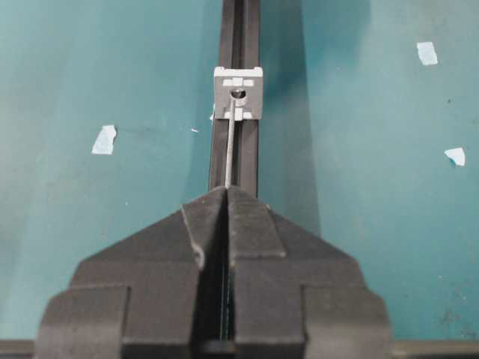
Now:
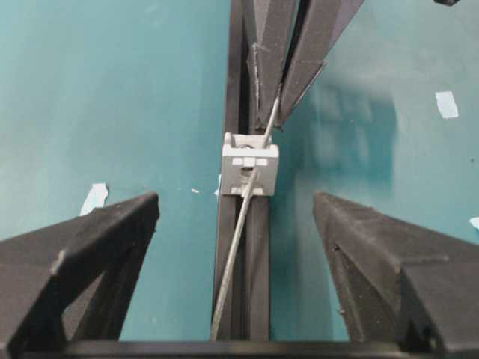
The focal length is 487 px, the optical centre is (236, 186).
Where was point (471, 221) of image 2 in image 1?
[445, 152]
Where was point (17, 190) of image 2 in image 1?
[34, 132]
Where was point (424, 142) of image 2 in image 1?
[405, 85]
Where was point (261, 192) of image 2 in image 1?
[250, 116]
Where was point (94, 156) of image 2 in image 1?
[103, 102]
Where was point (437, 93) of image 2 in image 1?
[418, 44]
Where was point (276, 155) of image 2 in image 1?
[261, 75]
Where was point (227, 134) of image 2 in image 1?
[220, 67]
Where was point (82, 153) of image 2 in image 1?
[92, 100]
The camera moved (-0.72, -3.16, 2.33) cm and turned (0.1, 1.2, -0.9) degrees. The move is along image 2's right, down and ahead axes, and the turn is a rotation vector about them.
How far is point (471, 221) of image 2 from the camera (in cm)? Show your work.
Match in image 1: (445, 152)
Lens distortion: small
With the camera's turn undone = (445, 152) rotated by (-0.1, -1.2, 0.9) degrees = (434, 156)
Parallax in y = 156 - 221 = -65 px
Pixels from centre = 156 - 186 = -30 px
Depth = (focal length * move down - pixels from centre * move ahead) / parallax = (487 * (-3.16) - (-30) * 2.33) / (-65) = (-1538.92 - (-69.9)) / (-65) = -1469.02 / (-65) = 22.6 cm
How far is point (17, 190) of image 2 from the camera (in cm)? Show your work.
Match in image 1: (34, 132)
Lens distortion: small
With the camera's turn undone = (34, 132) rotated by (-0.1, -1.2, 0.9) degrees = (23, 129)
Parallax in y = 129 - 190 = -61 px
Pixels from centre = 129 - 186 = -57 px
Depth = (focal length * move down - pixels from centre * move ahead) / parallax = (487 * (-3.16) - (-57) * 2.33) / (-61) = (-1538.92 - (-132.81)) / (-61) = -1406.11 / (-61) = 23.1 cm
